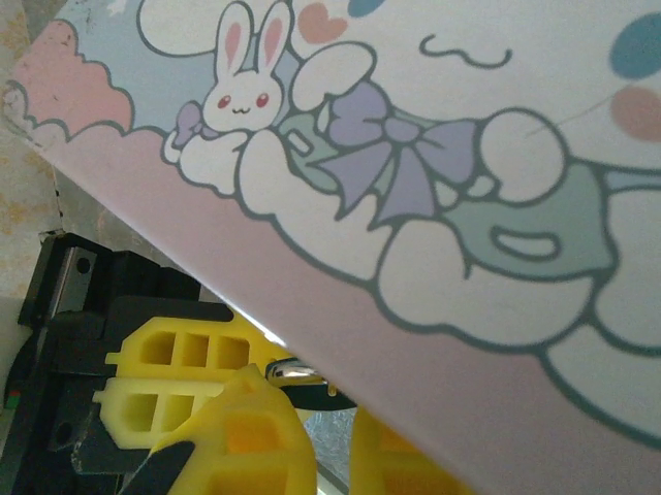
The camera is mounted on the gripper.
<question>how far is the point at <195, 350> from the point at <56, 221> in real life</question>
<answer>582 mm</answer>
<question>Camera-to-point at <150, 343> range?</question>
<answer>126 mm</answer>
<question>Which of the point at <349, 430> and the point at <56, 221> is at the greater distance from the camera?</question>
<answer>The point at <56, 221></answer>
